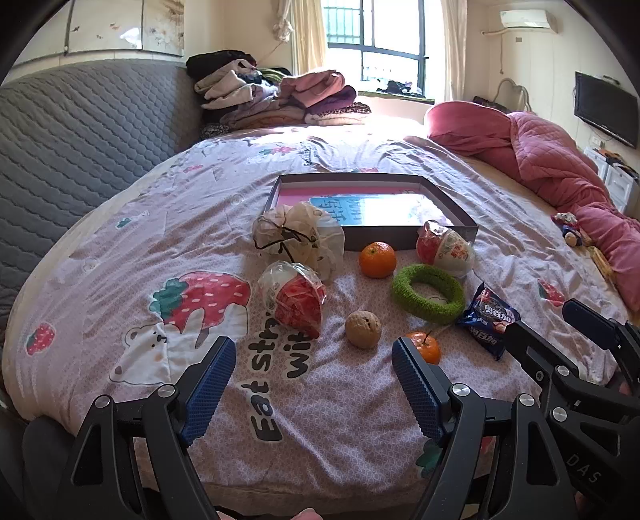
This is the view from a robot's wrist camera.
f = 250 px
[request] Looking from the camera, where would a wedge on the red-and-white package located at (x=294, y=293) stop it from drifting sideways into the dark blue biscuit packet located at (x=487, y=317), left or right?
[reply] right
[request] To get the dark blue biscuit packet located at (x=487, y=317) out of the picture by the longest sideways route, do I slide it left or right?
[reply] left
